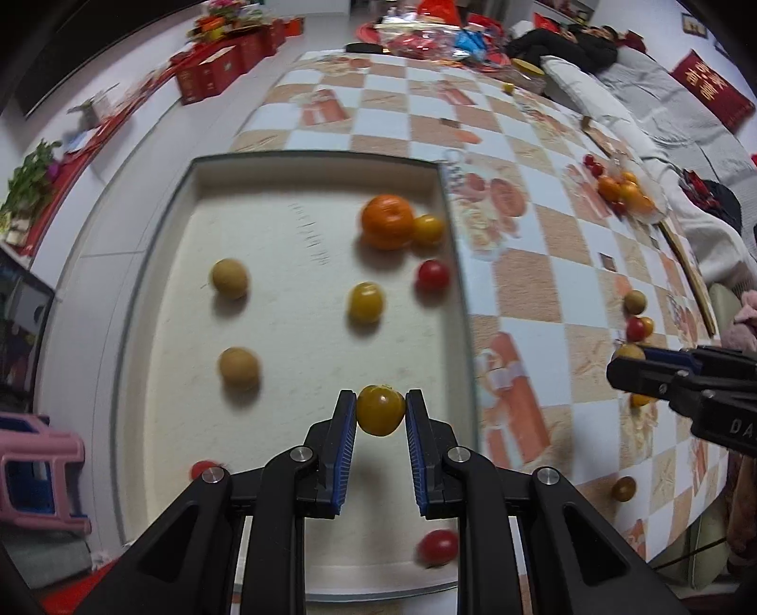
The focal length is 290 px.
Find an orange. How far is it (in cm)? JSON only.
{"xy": [388, 221], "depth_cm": 17.9}
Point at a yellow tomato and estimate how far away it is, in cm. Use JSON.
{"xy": [380, 409], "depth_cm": 11.4}
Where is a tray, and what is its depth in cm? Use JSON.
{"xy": [457, 265], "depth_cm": 17.6}
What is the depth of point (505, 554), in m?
0.042
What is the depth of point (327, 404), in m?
0.164
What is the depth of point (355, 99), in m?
0.294
